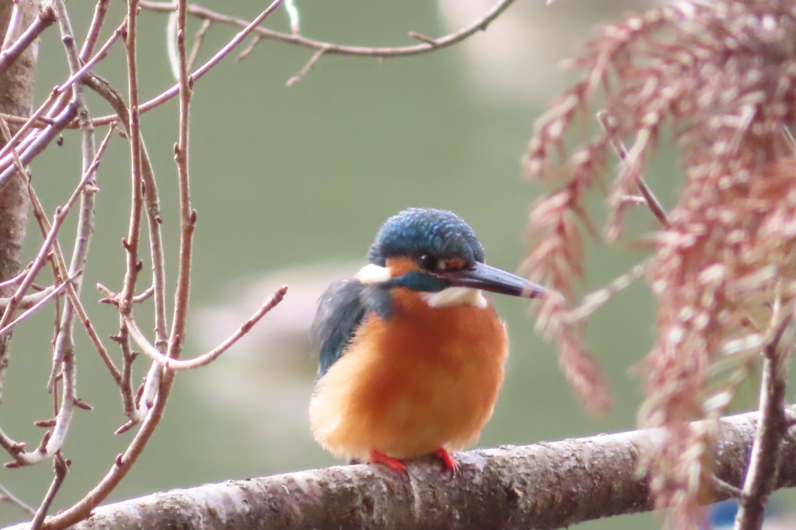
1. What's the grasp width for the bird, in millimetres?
~84 mm
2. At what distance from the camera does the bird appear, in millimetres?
~563 mm
